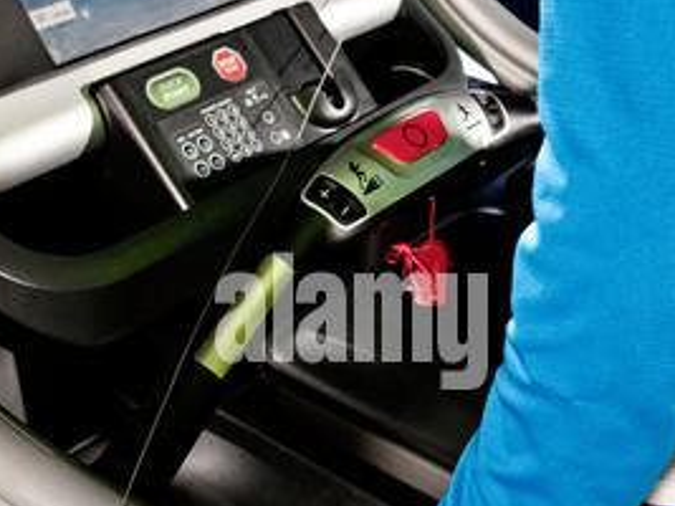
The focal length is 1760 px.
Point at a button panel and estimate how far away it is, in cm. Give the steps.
Pixel: (228, 130)
Endpoints: (170, 148), (284, 112)
Size in pixels = √((284 − 170)² + (148 − 112)²) = 120 px
Real size ≈ 8.2 cm
Distance = focal length × real size ÷ size in pixels = 1760 × 8.2 ÷ 120 = 120.3 cm
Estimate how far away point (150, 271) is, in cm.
111.6
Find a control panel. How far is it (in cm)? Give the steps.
Pixel: (231, 99)
Endpoints: (130, 135), (345, 61)
Size in pixels = √((345 − 130)² + (135 − 61)²) = 227 px
Real size ≈ 15.7 cm
Distance = focal length × real size ÷ size in pixels = 1760 × 15.7 ÷ 227 = 121.7 cm
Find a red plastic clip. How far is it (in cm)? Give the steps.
Pixel: (423, 266)
Endpoints: (428, 304), (431, 201)
Size in pixels = √((431 − 428)² + (304 − 201)²) = 103 px
Real size ≈ 7.4 cm
Distance = focal length × real size ÷ size in pixels = 1760 × 7.4 ÷ 103 = 126.4 cm
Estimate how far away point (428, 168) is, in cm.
120.7
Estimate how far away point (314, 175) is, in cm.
118.1
